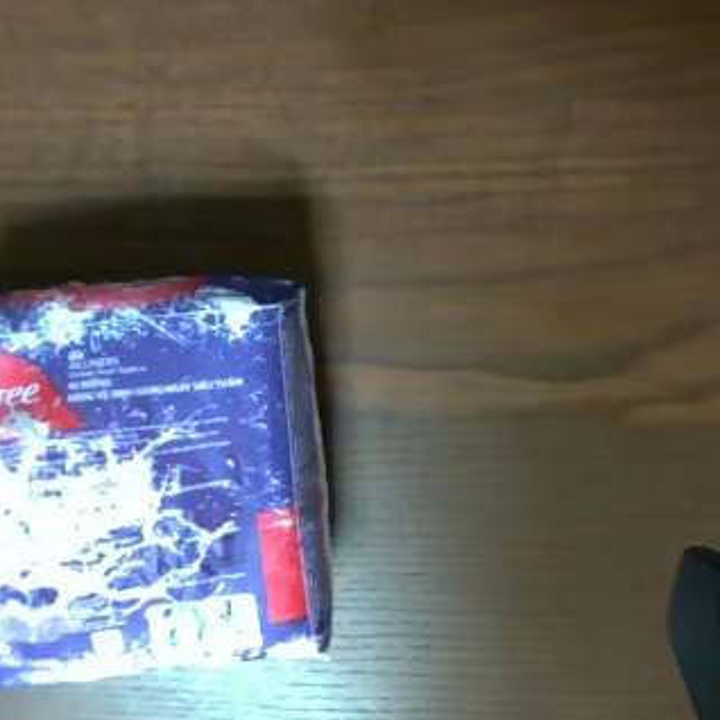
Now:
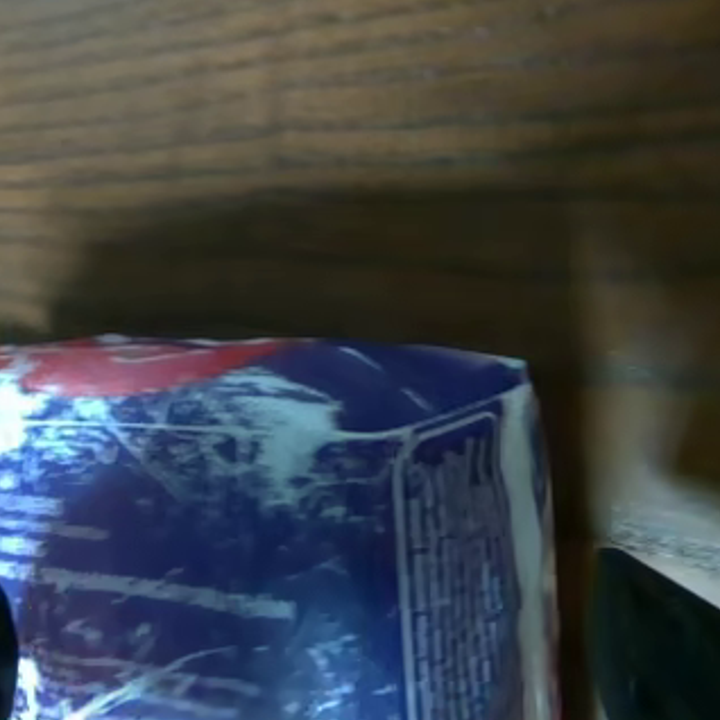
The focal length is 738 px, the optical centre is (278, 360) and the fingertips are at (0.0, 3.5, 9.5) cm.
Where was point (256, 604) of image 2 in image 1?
[226, 382]
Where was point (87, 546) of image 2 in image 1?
[135, 375]
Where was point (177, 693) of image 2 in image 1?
[190, 431]
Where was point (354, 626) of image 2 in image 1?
[267, 381]
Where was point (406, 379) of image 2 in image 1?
[267, 291]
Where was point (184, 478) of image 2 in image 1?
[187, 336]
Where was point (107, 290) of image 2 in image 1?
[19, 258]
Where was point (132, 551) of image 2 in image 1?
[161, 372]
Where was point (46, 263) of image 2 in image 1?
out of view
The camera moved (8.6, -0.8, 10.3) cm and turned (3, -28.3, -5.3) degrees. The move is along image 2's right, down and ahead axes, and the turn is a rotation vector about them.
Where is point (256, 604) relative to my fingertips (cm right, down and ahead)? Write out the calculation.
Match in image 1: (226, 382)
Lens distortion: small
Without the rotation = (226, 382) rotated by (-3, 28.3, 5.3) degrees = (607, 438)
Parallax in x = 607 - 256 = 351 px
Pixels from centre = 607 - 278 = 329 px
Depth = (focal length * move right - pixels from centre * move ahead) / parallax = (738 * 8.6 - 329 * 10.3) / 351 = (6346.8 - 3388.7) / 351 = 2958.1 / 351 = 8.4 cm
Right of the camera = (x - centre x) * depth / focal length = (256 - 278) * 8.4 / 738 = -0.3 cm
Down from the camera = (y - centre y) * depth / focal length = (604 - 360) * 8.4 / 738 = 2.8 cm
Offset = (right, down, depth) - fingertips = (-0.3, 2.8, 8.4) - (0.0, 3.5, 9.5) = (-0.3, -0.7, -1.1) cm
Between the fingers? maybe
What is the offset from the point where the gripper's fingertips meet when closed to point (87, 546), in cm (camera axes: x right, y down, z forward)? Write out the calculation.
Match in image 1: (135, 375)
Lens distortion: small
Without the rotation = (135, 375) rotated by (-3, 28.3, 5.3) degrees = (505, 419)
Parallax in x = 505 - 87 = 418 px
Pixels from centre = 505 - 278 = 227 px
Depth = (focal length * move right - pixels from centre * move ahead) / parallax = (738 * 8.6 - 227 * 10.3) / 418 = (6346.8 - 2338.1) / 418 = 4008.7 / 418 = 9.6 cm
Right of the camera = (x - centre x) * depth / focal length = (87 - 278) * 9.6 / 738 = -2.5 cm
Down from the camera = (y - centre y) * depth / focal length = (546 - 360) * 9.6 / 738 = 2.4 cm
Offset = (right, down, depth) - fingertips = (-2.5, 2.4, 9.6) - (0.0, 3.5, 9.5) = (-2.5, -1.1, 0.1) cm
Between the fingers? maybe
